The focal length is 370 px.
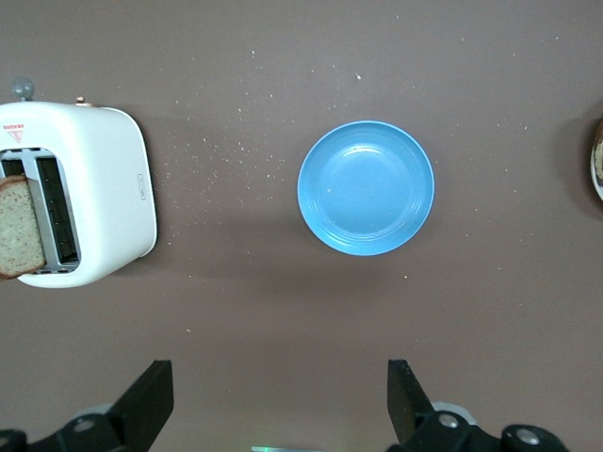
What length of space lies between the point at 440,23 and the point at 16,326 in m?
0.855

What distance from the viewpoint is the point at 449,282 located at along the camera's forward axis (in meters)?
0.584

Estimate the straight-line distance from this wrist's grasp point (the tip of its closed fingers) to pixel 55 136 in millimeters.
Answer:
394

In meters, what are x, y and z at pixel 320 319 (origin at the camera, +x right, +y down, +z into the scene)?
(0.027, 0.151, 0.614)

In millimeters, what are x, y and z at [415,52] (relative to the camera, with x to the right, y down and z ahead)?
(155, -249, 507)

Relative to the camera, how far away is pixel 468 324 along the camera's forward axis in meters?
0.600

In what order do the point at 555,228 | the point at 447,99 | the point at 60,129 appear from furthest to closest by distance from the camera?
the point at 555,228 > the point at 447,99 > the point at 60,129

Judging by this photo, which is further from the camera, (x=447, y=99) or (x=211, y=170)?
(x=211, y=170)

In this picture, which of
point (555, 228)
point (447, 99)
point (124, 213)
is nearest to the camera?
point (124, 213)

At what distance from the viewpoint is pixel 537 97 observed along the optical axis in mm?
511

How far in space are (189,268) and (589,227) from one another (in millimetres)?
630

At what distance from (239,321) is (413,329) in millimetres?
293

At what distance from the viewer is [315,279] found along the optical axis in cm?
59.7

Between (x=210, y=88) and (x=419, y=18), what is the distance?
30.9cm

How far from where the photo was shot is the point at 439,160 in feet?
1.772

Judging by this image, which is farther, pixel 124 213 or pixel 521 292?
pixel 521 292

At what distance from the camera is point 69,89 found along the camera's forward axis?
54.6 centimetres

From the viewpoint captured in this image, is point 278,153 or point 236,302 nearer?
point 278,153

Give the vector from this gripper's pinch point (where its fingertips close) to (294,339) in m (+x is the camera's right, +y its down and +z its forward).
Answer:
(-0.008, 0.126, 0.462)

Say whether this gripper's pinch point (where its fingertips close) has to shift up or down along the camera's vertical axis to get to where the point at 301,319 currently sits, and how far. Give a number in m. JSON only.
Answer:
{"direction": "down", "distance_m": 0.089}

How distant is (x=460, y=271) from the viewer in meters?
0.579

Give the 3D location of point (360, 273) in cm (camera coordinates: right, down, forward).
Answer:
(9.0, 7.0, 59.0)

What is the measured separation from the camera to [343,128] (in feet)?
1.690

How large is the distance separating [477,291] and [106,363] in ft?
2.165

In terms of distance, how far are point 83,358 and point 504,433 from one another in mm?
747

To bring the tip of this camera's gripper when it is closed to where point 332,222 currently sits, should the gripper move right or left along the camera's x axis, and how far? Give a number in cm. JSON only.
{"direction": "right", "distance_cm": 5.2}

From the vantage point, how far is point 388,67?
513mm
